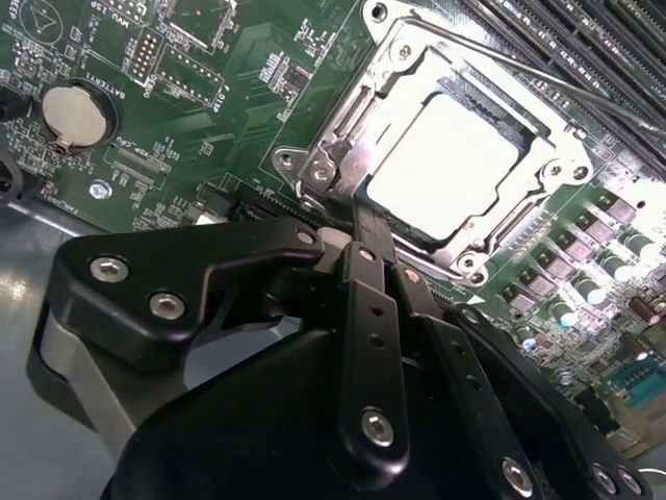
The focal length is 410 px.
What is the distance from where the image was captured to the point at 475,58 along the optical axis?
13.2cm

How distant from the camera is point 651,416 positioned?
19.9 centimetres

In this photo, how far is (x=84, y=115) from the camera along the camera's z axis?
134 mm

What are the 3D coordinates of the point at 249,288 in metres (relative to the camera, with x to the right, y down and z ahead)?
(-0.021, 0.010, 0.104)

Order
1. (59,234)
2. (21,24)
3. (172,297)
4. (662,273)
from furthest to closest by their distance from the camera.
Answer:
(662,273) → (59,234) → (21,24) → (172,297)

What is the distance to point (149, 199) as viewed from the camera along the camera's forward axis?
6.16 inches

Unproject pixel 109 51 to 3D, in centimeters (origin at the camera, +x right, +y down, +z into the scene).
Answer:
(-7.1, -6.3, 13.1)

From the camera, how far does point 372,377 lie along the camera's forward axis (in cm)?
7.2

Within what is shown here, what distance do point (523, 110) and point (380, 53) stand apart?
54 millimetres

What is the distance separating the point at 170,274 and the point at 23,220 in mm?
108

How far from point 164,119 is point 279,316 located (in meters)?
0.083

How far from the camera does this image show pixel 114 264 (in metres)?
0.074

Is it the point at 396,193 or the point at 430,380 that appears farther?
the point at 396,193

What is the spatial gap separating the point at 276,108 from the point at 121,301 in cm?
9.4

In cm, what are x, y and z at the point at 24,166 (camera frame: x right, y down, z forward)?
(-11.2, -3.0, 14.9)

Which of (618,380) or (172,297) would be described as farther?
(618,380)

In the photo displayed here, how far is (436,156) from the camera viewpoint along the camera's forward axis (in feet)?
0.468

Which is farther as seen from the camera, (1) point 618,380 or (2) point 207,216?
(1) point 618,380

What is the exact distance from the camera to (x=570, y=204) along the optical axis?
0.530ft

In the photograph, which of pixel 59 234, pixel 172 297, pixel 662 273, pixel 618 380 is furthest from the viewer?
pixel 618 380

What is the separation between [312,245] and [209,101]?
0.067 metres

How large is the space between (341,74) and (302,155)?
31mm

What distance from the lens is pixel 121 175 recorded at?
15.1cm
